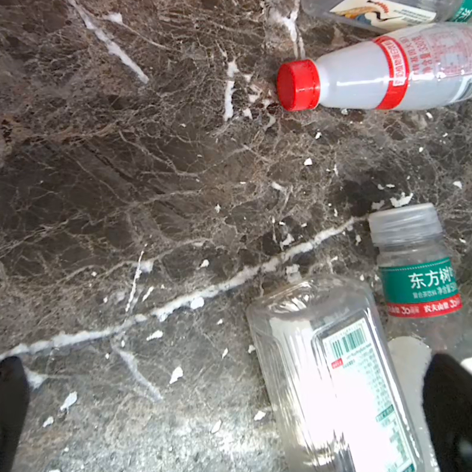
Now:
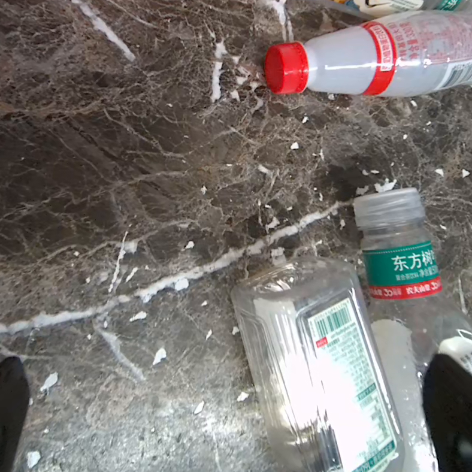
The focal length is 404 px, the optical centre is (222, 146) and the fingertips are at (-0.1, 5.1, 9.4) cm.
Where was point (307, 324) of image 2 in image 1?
[322, 345]
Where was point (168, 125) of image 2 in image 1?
[182, 145]
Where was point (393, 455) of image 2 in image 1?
out of view
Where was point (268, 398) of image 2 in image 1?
[285, 417]
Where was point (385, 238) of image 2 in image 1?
[402, 255]
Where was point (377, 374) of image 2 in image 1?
[394, 396]
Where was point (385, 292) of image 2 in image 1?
[402, 310]
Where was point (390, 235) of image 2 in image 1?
[406, 251]
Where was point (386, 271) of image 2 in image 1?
[403, 288]
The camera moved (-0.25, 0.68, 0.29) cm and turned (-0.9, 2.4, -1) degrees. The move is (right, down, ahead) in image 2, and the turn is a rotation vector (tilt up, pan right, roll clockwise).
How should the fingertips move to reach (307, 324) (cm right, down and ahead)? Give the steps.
Same point in image 1: (322, 345)
Lens distortion: small, but non-square pixels can throw off triangulation
Depth by eye ≈ 18.8 cm
Right of the camera ≈ 4.0 cm
Down from the camera ≈ 7.7 cm
From the fingertips = (right, down, depth) - fingertips = (4.0, 7.7, 18.8) - (-0.1, 5.1, 9.4) = (4.1, 2.6, 9.4) cm
Is that point where the fingertips would close? no
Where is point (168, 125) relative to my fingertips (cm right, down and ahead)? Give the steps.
Same point in image 1: (182, 145)
Lens distortion: small, but non-square pixels can throw off triangulation
Depth by eye ≈ 24.3 cm
Right of the camera = (x - centre x) · depth / focal length = (168 - 222) · 24.3 / 404 = -3.2 cm
Down from the camera = (y - centre y) · depth / focal length = (125 - 146) · 24.3 / 404 = -1.3 cm
From the fingertips = (right, down, depth) - fingertips = (-3.2, -1.3, 24.3) - (-0.1, 5.1, 9.4) = (-3.1, -6.4, 14.9) cm
Is that point where the fingertips would close? no
